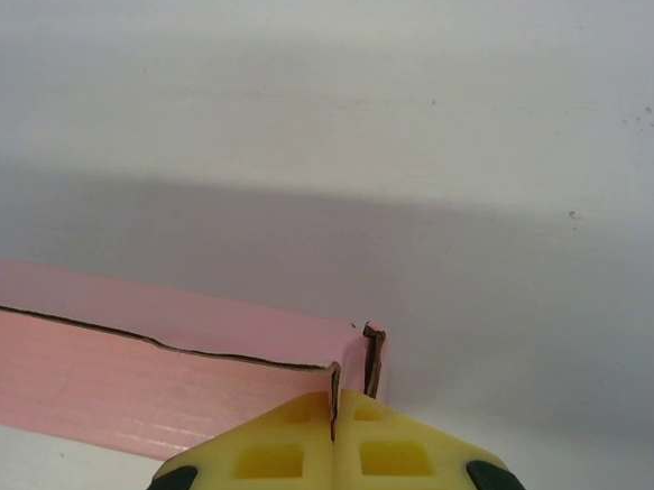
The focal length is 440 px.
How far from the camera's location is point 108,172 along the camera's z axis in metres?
0.26

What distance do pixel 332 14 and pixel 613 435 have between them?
272 mm

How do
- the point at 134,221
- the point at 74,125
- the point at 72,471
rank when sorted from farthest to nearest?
1. the point at 74,125
2. the point at 134,221
3. the point at 72,471

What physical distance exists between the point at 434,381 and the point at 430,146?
0.397 ft

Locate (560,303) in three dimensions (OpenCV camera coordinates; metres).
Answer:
(0.105, 0.026, 0.197)

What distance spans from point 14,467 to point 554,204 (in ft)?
0.96

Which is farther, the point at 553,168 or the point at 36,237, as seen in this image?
the point at 36,237

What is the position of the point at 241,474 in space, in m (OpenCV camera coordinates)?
(-0.014, 0.037, 0.069)

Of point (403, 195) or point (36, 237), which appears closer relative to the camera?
point (403, 195)

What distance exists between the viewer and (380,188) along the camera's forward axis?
231 mm

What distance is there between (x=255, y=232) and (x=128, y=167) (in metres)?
0.10

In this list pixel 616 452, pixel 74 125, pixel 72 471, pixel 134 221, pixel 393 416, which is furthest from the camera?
pixel 74 125

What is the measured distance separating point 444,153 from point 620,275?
100 millimetres

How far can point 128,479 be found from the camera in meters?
0.20

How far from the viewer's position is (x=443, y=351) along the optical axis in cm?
19.8

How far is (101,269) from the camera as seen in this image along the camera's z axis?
239 mm

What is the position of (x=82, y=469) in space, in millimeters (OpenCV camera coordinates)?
(-115, 106, 203)

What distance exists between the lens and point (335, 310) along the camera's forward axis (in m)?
0.21

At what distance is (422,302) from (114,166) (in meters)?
0.20

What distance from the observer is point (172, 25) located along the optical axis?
0.985ft

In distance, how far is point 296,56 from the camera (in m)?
0.27

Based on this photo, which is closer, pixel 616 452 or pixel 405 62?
pixel 616 452

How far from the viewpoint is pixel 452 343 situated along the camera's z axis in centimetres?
19.8
